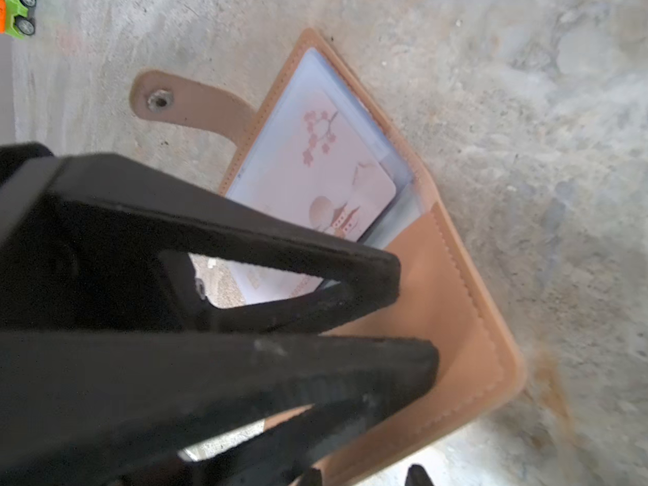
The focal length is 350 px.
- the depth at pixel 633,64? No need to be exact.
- 0.09 m
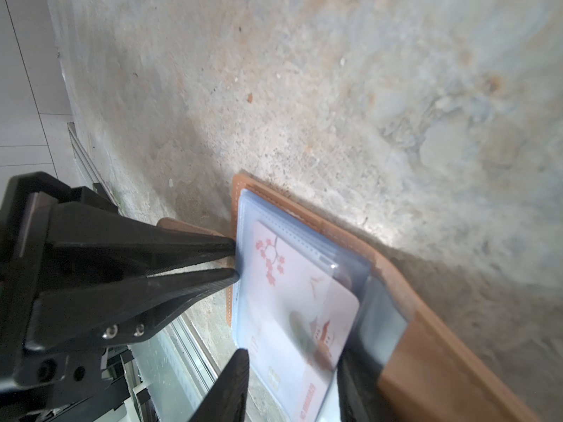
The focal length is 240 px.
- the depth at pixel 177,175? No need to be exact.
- 0.19 m
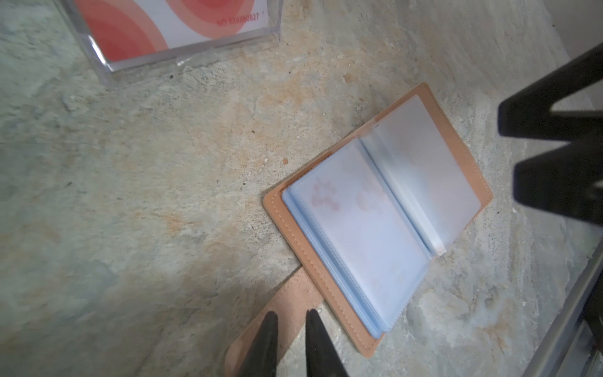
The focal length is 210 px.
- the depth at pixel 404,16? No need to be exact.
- 0.20 m
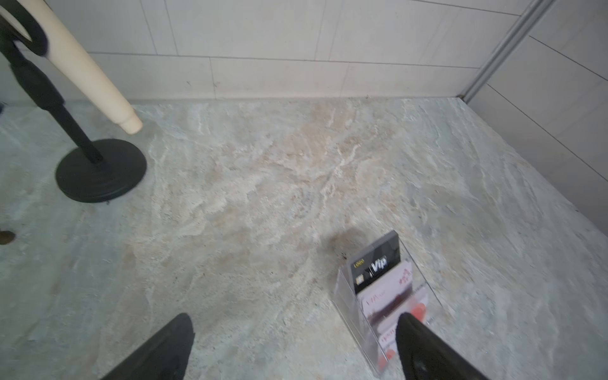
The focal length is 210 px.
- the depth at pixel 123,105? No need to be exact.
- 0.26 m
